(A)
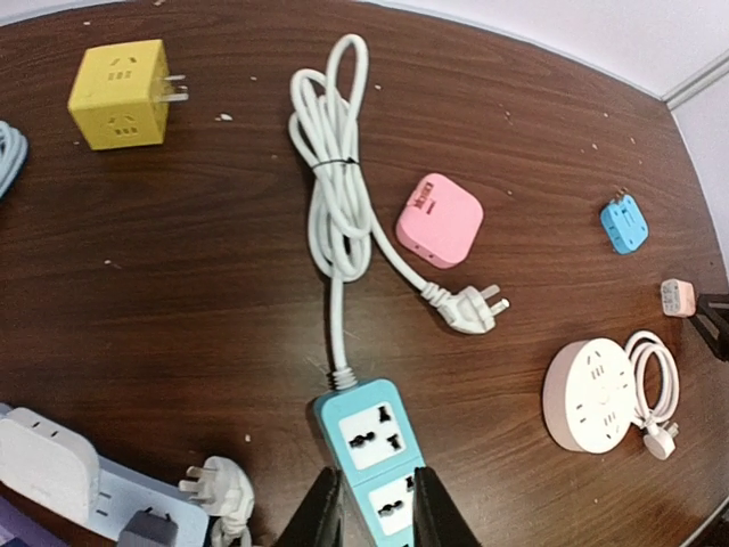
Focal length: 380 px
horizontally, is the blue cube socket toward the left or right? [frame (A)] right
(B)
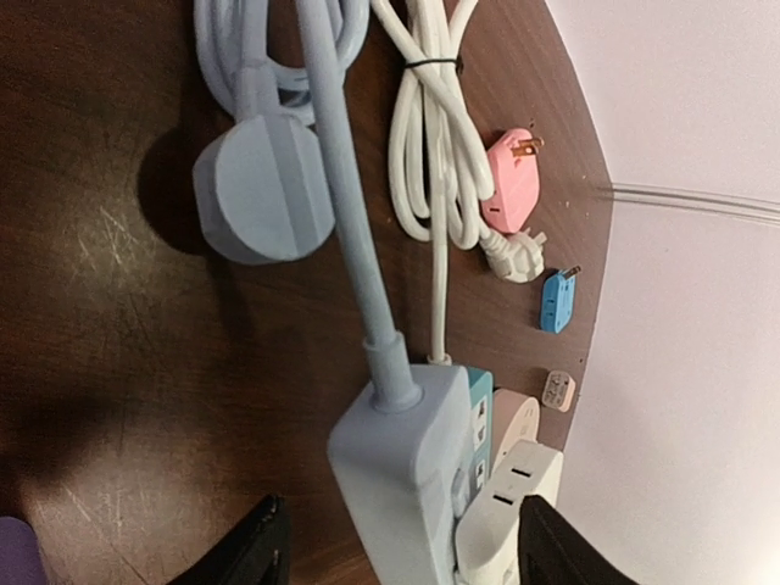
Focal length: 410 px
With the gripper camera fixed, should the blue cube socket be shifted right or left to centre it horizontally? left
